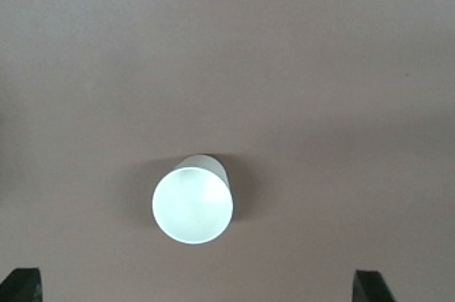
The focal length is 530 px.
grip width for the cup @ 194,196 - 7 centimetres.
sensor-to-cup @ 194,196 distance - 50 centimetres.
